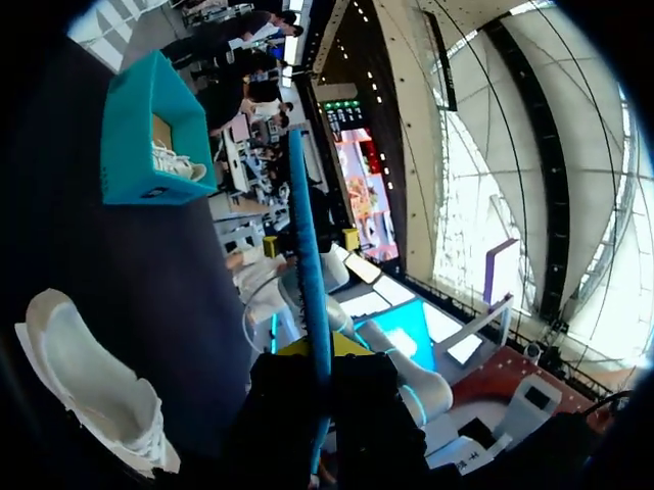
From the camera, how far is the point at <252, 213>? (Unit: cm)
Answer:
353.7 cm
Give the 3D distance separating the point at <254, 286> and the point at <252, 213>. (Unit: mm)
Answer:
2376 mm
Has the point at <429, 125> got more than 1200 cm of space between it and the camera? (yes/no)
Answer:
no
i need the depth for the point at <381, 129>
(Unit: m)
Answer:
5.965 m
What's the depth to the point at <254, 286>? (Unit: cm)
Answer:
145.6 cm
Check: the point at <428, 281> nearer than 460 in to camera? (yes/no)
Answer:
yes
